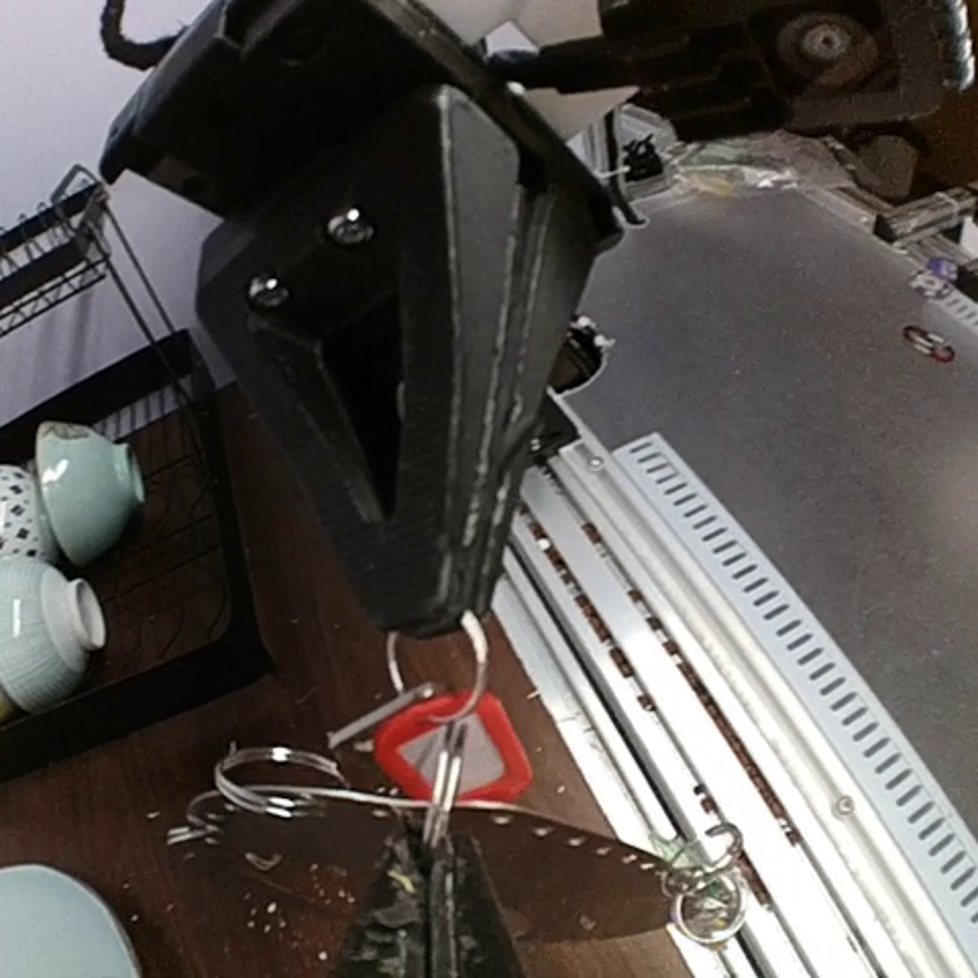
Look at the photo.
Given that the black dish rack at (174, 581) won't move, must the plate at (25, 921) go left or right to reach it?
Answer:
Right
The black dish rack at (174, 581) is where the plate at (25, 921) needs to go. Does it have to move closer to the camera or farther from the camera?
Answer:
Farther
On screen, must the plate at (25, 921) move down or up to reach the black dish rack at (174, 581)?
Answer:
Up
